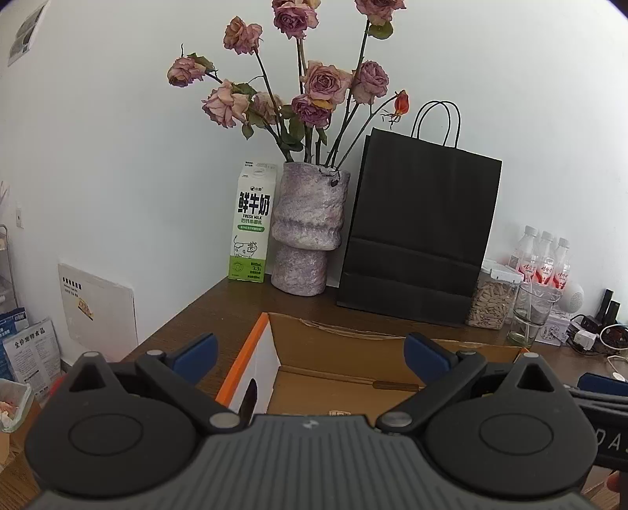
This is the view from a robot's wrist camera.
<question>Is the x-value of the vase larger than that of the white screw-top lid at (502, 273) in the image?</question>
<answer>no</answer>
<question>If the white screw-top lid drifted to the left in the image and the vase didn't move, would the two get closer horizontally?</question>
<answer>yes</answer>
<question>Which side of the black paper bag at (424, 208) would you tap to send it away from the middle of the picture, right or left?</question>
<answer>left</answer>
